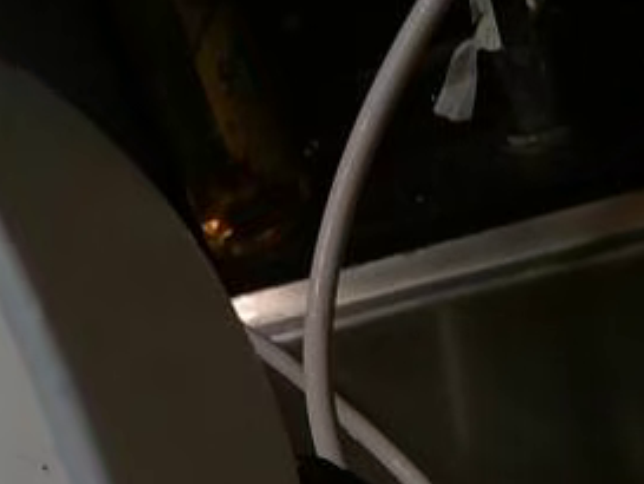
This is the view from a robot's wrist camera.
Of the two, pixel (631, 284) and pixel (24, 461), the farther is pixel (631, 284).
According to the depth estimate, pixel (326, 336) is three hundred fifty-six millimetres from the camera.
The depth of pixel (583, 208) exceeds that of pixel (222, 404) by three hundred eighty-nine millimetres.
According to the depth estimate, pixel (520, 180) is four hundred eighty-six millimetres from the camera.
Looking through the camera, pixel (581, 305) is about four hundred fifty-six millimetres away.
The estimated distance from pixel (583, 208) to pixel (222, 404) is four hundred eight millimetres.
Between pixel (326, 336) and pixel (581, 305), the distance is one hundred fifty-one millimetres.
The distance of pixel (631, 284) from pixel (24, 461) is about three hundred fifty-six millimetres.
